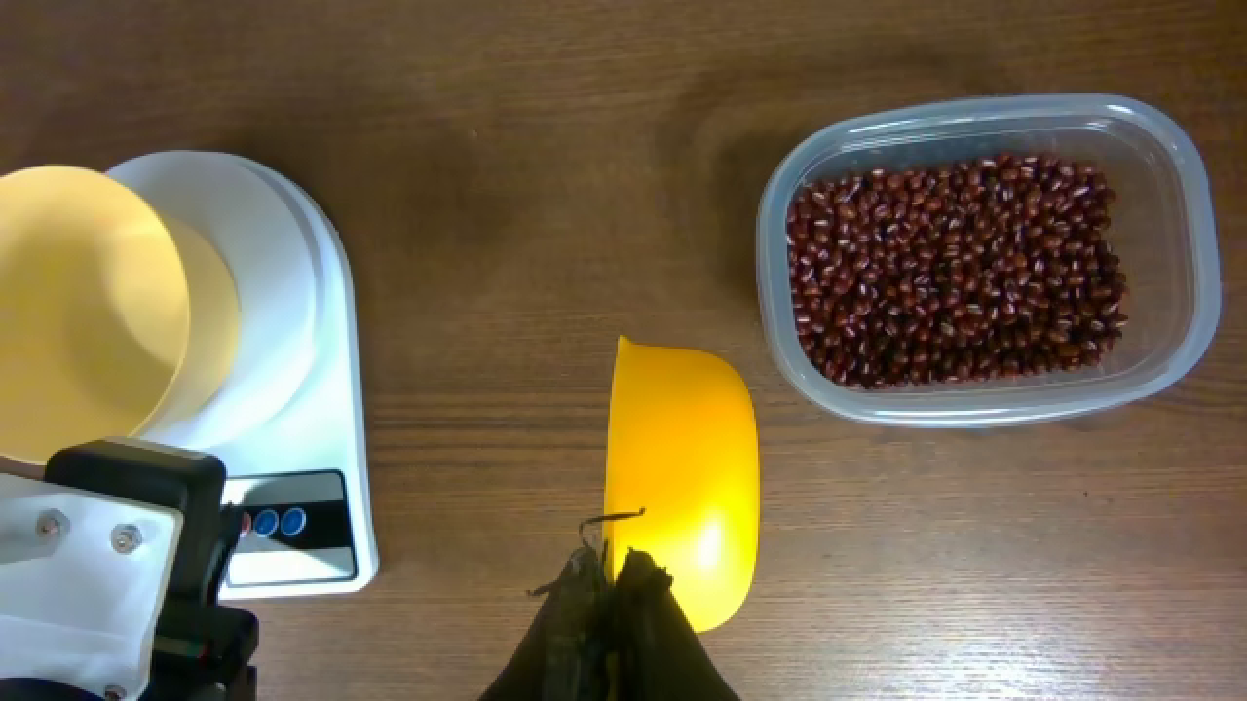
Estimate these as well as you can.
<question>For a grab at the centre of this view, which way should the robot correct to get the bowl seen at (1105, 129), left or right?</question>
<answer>Right</answer>
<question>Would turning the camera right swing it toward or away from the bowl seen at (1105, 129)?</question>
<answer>Toward</answer>
